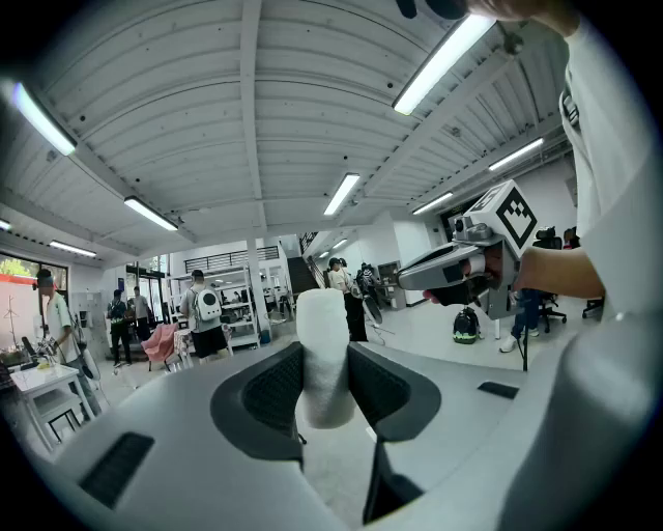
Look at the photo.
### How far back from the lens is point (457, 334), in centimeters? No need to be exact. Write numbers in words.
one hundred sixty-one centimetres

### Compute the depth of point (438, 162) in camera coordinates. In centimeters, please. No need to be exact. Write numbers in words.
two hundred thirty centimetres

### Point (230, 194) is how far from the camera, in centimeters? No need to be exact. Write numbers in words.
two hundred twenty-five centimetres

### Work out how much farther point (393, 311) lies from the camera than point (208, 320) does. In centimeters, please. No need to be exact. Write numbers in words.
two hundred seven centimetres

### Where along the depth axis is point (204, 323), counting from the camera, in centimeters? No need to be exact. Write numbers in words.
one hundred seventy-five centimetres

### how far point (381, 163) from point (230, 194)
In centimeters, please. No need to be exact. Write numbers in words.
two hundred fifty-nine centimetres

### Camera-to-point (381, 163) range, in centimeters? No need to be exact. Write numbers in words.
two hundred twenty-seven centimetres

